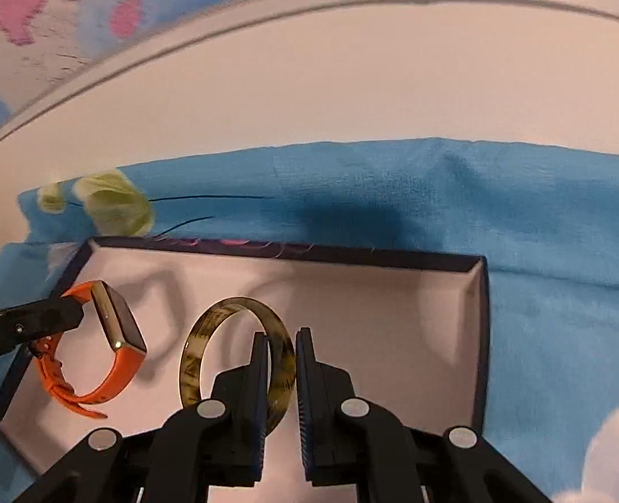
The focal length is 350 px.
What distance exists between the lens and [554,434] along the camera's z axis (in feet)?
0.387

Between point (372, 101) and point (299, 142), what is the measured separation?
0.063m

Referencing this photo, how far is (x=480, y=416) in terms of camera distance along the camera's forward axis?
0.113m

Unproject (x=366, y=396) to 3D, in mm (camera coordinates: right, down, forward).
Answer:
(29, 70, 159)

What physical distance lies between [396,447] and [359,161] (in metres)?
0.188

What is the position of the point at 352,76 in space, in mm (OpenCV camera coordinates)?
(28, -107, 196)

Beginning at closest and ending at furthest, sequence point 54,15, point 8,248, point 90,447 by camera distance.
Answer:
point 90,447
point 54,15
point 8,248

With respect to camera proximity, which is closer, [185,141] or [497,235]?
[497,235]

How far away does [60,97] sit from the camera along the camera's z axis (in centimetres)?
25.8

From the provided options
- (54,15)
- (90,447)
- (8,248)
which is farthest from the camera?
(8,248)

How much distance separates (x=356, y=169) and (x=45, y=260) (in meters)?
0.357

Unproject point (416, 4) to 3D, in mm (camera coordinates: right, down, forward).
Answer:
(61, -133, 149)

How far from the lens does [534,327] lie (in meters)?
0.154

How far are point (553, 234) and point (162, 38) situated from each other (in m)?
0.298

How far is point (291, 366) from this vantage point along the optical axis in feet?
0.408

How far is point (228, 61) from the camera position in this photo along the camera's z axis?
0.676ft

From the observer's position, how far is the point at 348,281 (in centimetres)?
19.7

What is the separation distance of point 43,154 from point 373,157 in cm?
39.8

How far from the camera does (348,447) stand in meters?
0.071

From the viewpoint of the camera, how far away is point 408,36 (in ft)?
0.544

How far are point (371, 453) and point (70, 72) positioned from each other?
34.9 cm

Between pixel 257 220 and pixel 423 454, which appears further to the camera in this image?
pixel 257 220

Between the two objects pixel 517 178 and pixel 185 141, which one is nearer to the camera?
pixel 517 178
